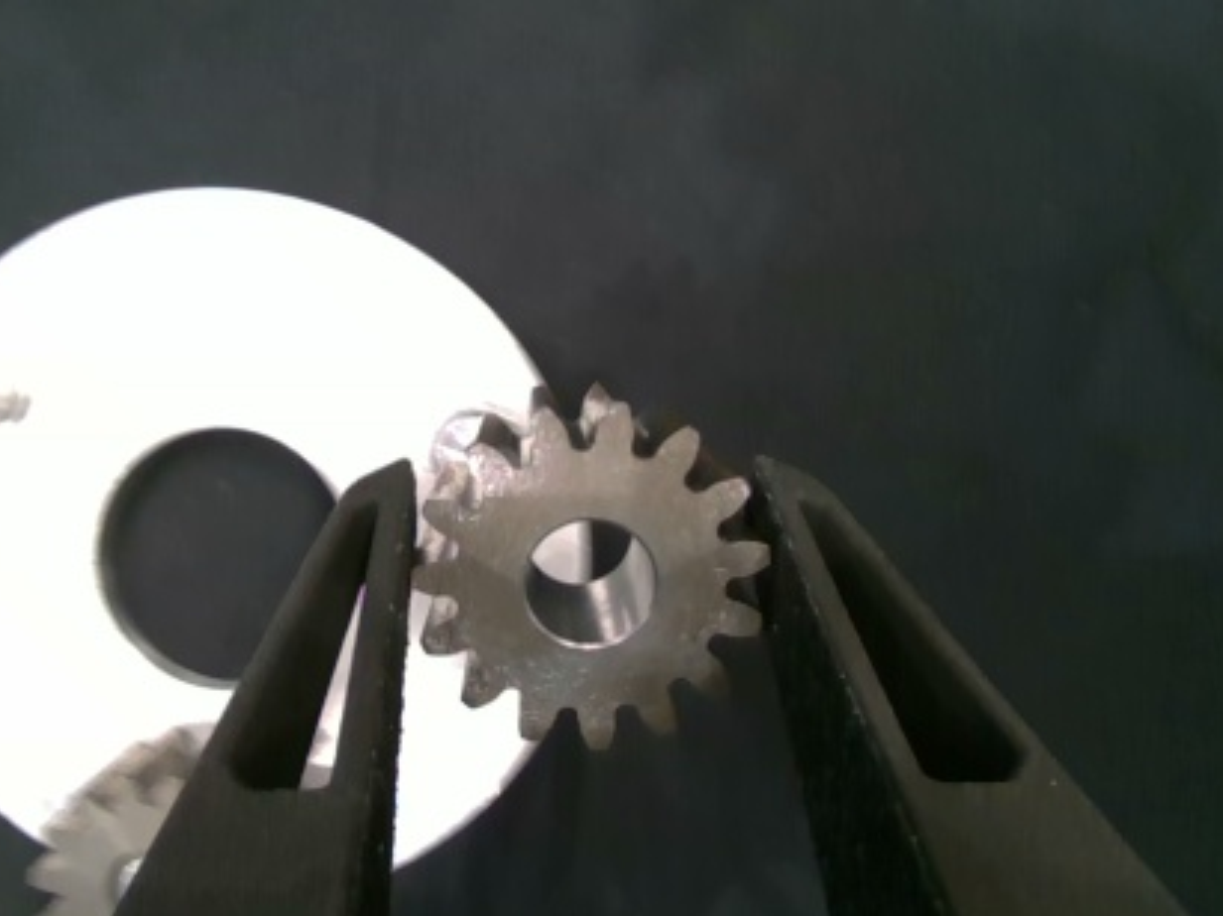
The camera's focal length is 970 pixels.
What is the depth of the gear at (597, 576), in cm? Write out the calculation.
True size: about 3.5 cm
Endpoints: (438, 484), (706, 639)
Size in the image = sqrt((706 - 438)^2 + (639 - 484)^2) = 310 px
Distance from the camera = focal length * true size / size in the image = 970 * 3.5 / 310 = 11.0 cm
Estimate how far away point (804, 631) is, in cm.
9.6
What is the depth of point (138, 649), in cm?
18.8
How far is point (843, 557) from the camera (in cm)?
10.1
